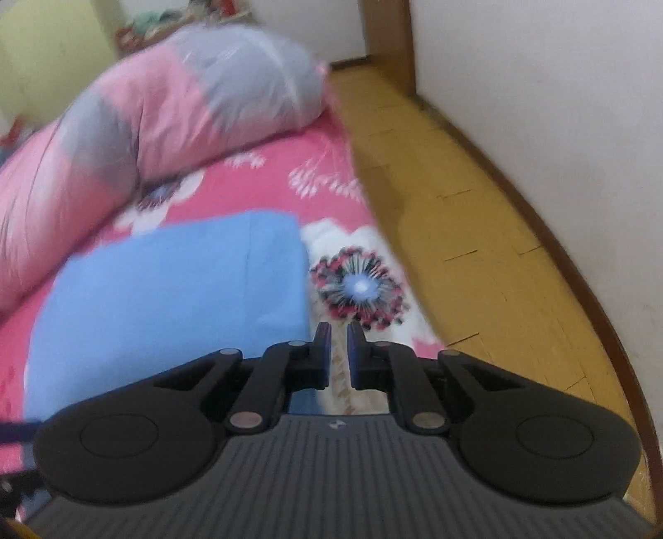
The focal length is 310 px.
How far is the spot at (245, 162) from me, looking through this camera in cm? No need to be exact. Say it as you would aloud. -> Fifty-seven centimetres
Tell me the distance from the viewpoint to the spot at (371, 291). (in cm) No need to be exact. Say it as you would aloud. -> Thirty-eight centimetres
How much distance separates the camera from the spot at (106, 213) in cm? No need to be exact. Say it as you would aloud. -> Fifty-four centimetres
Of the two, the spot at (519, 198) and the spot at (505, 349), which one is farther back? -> The spot at (519, 198)
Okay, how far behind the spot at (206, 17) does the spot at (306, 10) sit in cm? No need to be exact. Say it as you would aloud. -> Twenty-nine centimetres
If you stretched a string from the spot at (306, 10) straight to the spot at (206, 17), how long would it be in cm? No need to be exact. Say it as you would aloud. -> Seventy-three centimetres
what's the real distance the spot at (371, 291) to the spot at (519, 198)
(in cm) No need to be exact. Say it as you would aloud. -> One hundred centimetres
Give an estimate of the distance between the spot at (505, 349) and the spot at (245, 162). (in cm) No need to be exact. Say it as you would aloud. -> Eighty-seven centimetres
